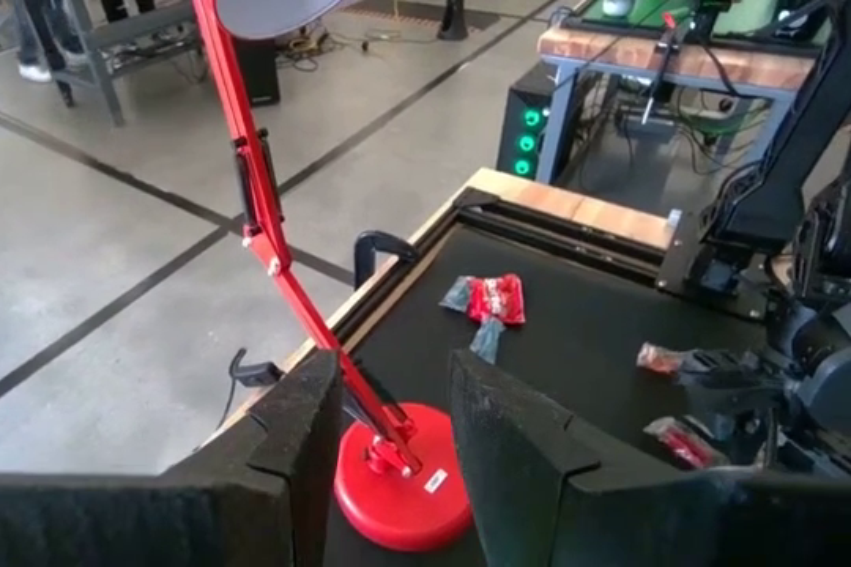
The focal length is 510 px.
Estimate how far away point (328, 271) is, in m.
2.105
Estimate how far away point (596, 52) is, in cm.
150.6
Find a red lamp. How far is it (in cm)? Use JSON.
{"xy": [401, 490], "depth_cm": 47.9}
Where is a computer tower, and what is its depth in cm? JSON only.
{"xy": [257, 52], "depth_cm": 323.0}
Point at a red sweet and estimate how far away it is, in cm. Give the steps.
Location: (495, 298)
Endpoints: (470, 299), (522, 299)
Size in the image = 522 - 470 = 52 px
Physical size ≈ 6.8 cm
Depth = focal length · physical size / size in the image = 510 · 6.8 / 52 = 66.7 cm
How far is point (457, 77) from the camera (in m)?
3.597
